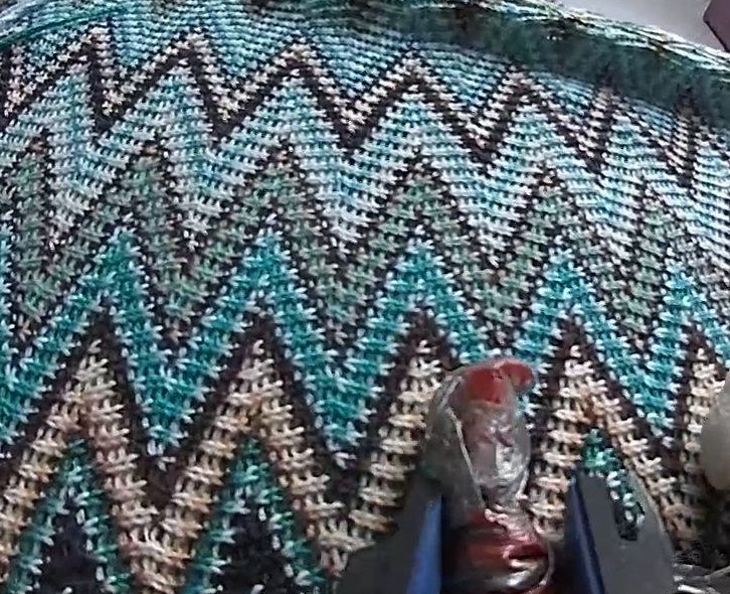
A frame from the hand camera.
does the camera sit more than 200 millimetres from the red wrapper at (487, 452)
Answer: no
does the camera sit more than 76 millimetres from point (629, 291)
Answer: yes
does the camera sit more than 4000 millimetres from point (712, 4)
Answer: no
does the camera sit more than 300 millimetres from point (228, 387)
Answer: no
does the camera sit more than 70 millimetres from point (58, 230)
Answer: yes
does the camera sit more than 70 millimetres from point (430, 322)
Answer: yes
